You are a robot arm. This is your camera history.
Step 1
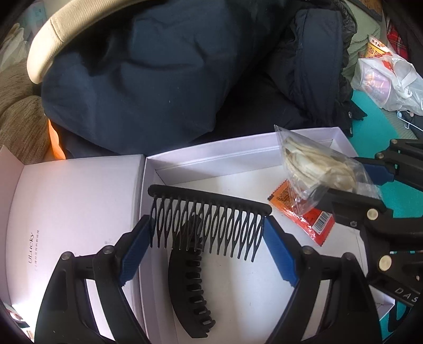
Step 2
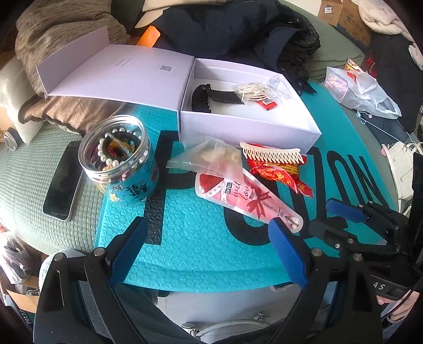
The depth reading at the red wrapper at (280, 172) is 0.182 metres.
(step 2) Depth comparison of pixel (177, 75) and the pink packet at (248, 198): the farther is pixel (177, 75).
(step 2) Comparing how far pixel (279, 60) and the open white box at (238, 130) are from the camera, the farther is pixel (279, 60).
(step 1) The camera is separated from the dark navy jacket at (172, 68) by 0.081 metres.
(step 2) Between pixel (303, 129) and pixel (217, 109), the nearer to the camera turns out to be pixel (303, 129).
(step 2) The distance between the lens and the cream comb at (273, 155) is 0.211 metres.
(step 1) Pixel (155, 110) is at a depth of 0.095 metres.
